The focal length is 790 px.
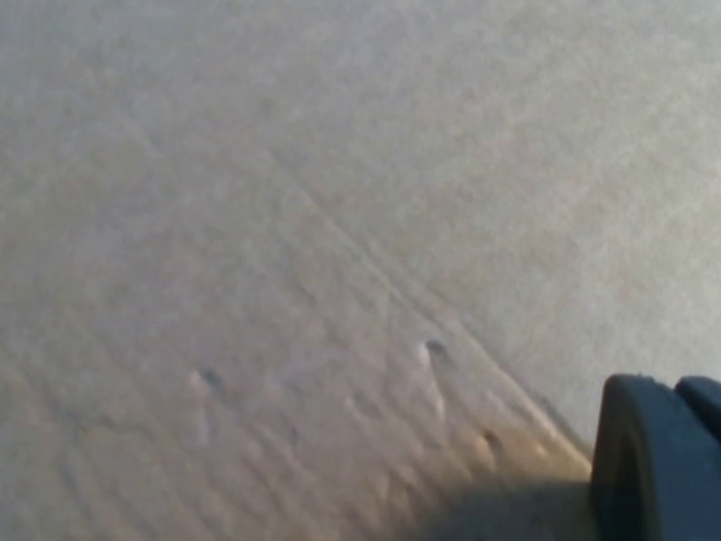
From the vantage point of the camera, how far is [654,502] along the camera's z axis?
80 mm

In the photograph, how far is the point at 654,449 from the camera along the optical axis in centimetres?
9.1

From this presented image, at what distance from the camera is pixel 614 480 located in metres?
0.11

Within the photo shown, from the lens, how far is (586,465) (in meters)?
0.12

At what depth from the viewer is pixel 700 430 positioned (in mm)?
97

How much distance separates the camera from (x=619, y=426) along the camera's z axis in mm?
106

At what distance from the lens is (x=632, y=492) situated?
3.81 inches

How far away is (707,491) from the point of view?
82 mm
